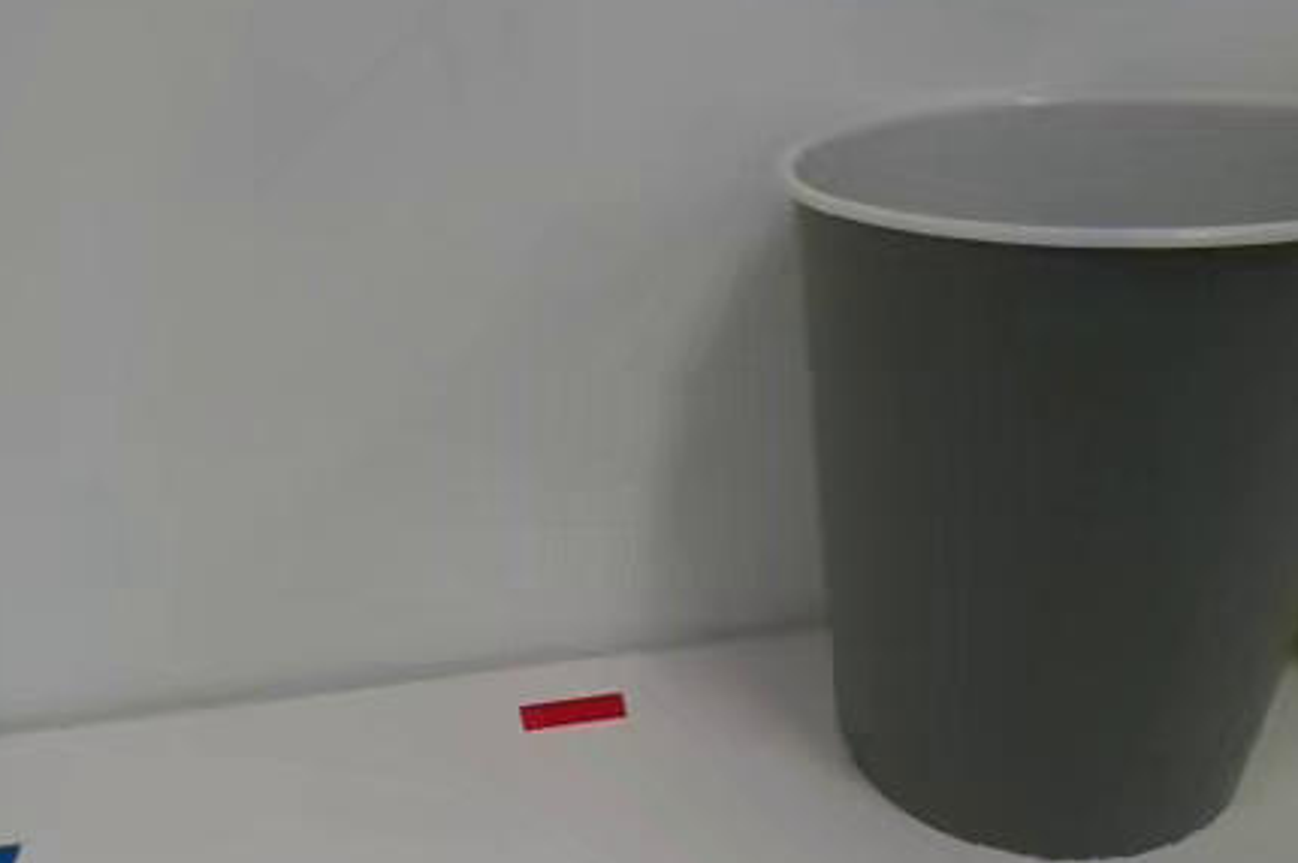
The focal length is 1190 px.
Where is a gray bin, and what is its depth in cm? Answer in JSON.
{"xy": [1061, 481], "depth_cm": 34.1}
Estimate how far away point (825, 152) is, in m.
0.432
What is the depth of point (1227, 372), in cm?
31.0
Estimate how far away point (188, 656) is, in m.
0.541
